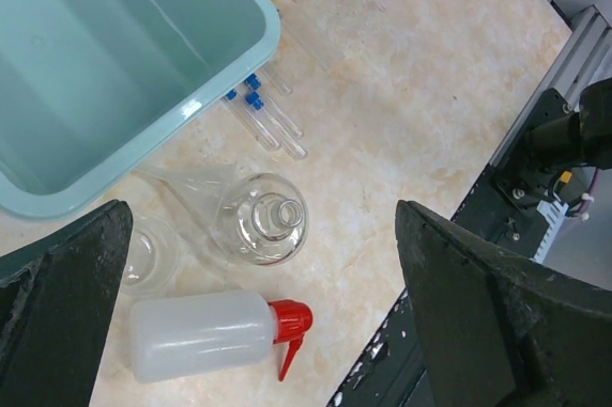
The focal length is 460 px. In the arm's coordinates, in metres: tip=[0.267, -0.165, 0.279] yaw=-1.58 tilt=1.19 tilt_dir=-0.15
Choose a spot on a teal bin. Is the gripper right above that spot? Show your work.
Teal bin: at (59, 18)
Going straight down, the gripper lands at: (156, 261)
Error right in the image ≈ -0.101 m
Error up in the image ≈ 0.207 m
Image right, in the arm's axes = (cos(yaw), sin(yaw)) = (cos(-1.58), sin(-1.58)) = (-0.009, -1.000)
Image up, in the arm's axes = (-sin(yaw), cos(yaw)) = (1.000, -0.009)
Move = error right × image right + error up × image up = -0.101 × (-0.009, -1.000) + 0.207 × (1.000, -0.009) = (0.208, 0.099) m
New position = tip + move = (0.267, -0.165) + (0.208, 0.099) = (0.475, -0.066) m
Distance to move = √(0.208² + 0.099²) = 0.230 m
Lined up (within 0.02 m)? 0.230 ≥ 0.02, so no
